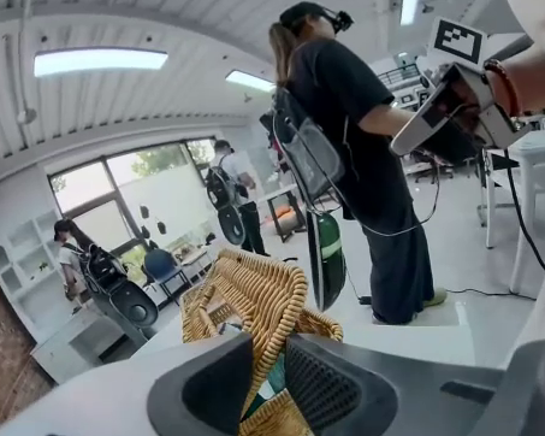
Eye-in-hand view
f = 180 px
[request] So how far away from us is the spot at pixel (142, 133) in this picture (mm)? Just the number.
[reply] 2641
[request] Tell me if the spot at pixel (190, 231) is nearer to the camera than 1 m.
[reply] Nope
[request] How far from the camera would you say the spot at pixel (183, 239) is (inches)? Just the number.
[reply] 123.6
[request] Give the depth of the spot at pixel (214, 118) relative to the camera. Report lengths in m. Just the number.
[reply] 3.951
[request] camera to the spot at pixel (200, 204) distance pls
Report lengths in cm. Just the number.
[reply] 362.7
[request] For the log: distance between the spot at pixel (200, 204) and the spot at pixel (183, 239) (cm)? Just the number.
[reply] 84.4
